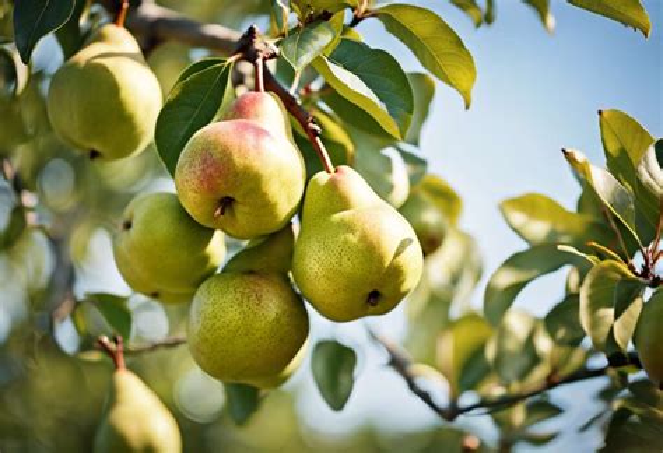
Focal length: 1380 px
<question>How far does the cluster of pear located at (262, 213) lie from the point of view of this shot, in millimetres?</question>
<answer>Around 756 mm.</answer>
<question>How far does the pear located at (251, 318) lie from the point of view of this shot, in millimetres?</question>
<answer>Around 768 mm.</answer>
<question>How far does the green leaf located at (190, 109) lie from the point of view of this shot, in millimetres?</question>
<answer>Around 812 mm.</answer>
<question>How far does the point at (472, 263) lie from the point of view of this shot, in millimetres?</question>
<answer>Around 1111 mm.</answer>
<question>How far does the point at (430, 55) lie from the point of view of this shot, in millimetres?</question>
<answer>Around 828 mm.</answer>
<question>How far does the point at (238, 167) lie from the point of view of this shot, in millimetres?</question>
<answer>Around 735 mm.</answer>
